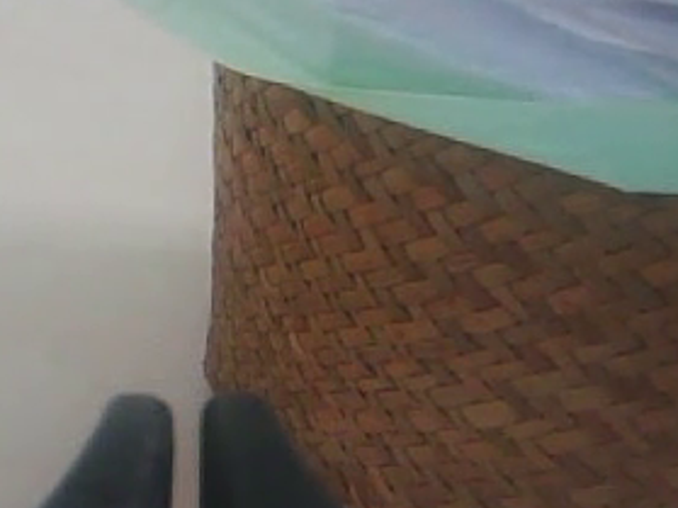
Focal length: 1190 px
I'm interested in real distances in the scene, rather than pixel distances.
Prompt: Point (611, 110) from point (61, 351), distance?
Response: Roughly 256 mm.

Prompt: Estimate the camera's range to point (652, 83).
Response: Somewhere near 193 mm.

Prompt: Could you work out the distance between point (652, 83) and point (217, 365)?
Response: Straight line: 201 mm.

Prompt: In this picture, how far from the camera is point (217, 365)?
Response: 364 mm or so.

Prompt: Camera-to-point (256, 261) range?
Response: Close to 298 mm.

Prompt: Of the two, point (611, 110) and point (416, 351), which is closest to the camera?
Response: Going with point (611, 110).

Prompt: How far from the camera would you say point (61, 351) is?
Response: 401 mm, roughly.

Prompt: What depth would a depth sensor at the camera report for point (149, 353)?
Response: 406 mm, roughly.

